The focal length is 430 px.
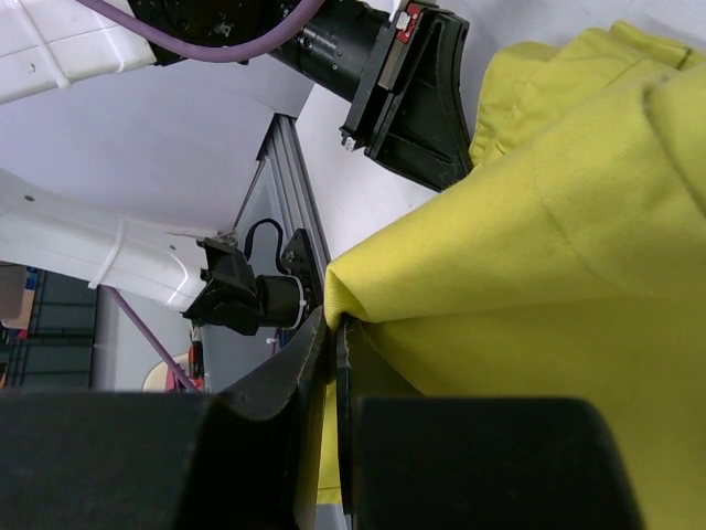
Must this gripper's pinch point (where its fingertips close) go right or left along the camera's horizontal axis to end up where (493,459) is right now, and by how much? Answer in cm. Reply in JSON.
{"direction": "right", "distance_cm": 1.6}

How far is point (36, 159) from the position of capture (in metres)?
0.621

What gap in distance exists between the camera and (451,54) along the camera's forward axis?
26.9cm

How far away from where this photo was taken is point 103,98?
1.904 ft

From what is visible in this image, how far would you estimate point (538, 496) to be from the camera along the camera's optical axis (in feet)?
0.097

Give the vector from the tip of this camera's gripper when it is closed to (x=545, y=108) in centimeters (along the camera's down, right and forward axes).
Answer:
(-10.0, 10.5, 7.1)

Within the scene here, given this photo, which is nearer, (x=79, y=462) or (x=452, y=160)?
(x=79, y=462)

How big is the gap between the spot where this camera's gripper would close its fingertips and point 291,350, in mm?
47

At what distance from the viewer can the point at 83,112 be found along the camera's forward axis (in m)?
0.586

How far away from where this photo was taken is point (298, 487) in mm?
63

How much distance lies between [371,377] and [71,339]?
2.608 meters

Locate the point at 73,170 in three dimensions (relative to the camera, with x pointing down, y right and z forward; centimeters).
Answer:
(-15.4, -42.7, 65.2)

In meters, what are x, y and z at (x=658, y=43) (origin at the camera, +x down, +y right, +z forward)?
(-0.105, 0.141, 0.197)

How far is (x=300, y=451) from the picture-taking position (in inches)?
2.42

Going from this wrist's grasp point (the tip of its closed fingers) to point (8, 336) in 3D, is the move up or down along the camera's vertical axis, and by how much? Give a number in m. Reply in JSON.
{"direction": "down", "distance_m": 0.298}

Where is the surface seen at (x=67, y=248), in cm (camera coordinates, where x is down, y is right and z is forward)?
(-1.9, -24.2, 36.2)

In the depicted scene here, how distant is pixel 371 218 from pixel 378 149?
143mm

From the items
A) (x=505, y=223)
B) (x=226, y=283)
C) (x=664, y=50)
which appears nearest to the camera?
(x=505, y=223)

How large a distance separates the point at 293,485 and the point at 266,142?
737 mm

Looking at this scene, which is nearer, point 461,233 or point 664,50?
point 461,233

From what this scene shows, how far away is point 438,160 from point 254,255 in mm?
494

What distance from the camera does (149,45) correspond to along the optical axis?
10.65 inches

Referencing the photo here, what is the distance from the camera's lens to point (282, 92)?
0.652 metres

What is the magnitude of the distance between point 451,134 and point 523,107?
2.40 inches

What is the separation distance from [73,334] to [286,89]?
217.5cm

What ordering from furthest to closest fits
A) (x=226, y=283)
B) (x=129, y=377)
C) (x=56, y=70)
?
(x=129, y=377) > (x=226, y=283) > (x=56, y=70)

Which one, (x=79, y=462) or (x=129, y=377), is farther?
(x=129, y=377)
